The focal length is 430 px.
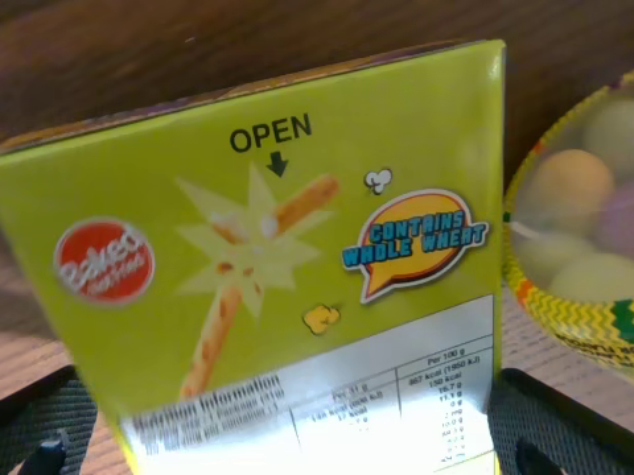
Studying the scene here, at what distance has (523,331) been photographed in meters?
0.126

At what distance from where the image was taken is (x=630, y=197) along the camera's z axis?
0.077 m

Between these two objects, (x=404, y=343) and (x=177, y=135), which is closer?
(x=177, y=135)

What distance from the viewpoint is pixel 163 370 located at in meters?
0.076

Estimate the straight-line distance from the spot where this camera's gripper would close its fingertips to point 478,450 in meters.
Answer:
0.048

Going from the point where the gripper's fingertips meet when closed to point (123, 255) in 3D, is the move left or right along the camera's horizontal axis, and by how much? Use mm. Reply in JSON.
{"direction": "left", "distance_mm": 23}

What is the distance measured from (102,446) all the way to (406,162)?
115 mm

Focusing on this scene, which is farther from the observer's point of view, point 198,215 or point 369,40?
point 369,40

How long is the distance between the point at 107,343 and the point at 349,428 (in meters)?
0.052

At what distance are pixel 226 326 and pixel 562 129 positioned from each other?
0.262 ft

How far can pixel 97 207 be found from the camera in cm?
6.3

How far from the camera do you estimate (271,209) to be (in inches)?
2.73

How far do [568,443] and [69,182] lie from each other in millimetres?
89

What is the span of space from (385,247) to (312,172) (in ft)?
0.064

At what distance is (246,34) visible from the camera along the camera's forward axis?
85mm

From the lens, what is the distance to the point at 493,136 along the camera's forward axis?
7.5 centimetres

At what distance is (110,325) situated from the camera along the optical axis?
0.070 metres

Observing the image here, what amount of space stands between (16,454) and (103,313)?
0.089 ft

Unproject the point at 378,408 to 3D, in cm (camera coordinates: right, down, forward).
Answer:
(1.3, 3.6, 9.0)

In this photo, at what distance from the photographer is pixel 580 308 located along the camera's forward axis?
3.03 inches

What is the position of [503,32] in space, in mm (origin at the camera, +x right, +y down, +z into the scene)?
(39, -44, 93)

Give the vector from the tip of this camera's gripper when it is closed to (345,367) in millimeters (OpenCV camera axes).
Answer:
(13, -8, -10)

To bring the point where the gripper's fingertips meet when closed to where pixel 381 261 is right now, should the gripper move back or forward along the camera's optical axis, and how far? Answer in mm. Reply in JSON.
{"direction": "back", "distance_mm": 17}

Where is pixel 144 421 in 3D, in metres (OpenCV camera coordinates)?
(-0.033, 0.035, 0.079)
